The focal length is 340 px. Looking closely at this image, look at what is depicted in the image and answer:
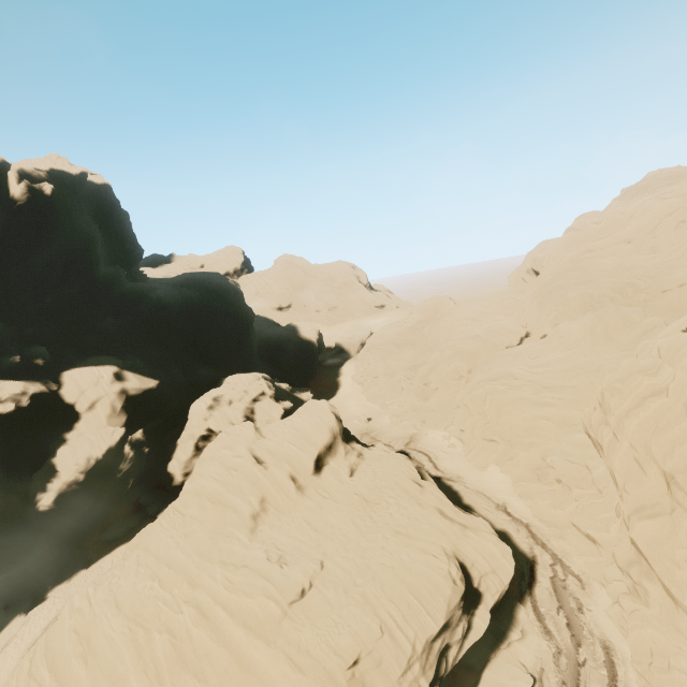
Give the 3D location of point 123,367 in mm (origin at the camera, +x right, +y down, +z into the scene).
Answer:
(-28179, 3100, 44094)

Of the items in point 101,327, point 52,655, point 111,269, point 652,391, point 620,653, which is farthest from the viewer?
point 111,269

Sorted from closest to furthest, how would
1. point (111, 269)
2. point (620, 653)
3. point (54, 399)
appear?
point (620, 653) < point (54, 399) < point (111, 269)

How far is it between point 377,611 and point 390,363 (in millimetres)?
41463

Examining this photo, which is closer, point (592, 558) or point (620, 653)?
point (620, 653)

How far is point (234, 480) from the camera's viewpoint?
986 inches

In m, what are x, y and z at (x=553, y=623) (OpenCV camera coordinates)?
(13.38, 17.83, 21.91)

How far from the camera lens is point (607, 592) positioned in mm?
21094

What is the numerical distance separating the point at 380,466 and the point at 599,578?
16111 millimetres

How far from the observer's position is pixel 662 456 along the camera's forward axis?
13.0 metres

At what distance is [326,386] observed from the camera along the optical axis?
2798 inches

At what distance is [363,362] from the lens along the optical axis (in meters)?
63.4

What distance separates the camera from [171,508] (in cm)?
2647

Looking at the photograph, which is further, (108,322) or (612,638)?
(108,322)

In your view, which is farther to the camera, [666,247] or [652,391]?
[666,247]

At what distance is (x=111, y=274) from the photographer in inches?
1999

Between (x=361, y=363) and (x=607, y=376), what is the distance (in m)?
47.7

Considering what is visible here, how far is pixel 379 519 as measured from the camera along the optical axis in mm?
23688

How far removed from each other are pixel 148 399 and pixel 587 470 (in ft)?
155

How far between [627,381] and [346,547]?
1743 centimetres

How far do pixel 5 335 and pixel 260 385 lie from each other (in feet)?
95.6

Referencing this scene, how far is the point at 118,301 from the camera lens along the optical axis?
53.6m

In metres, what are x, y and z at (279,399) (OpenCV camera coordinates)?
(-9.51, 8.39, 51.16)
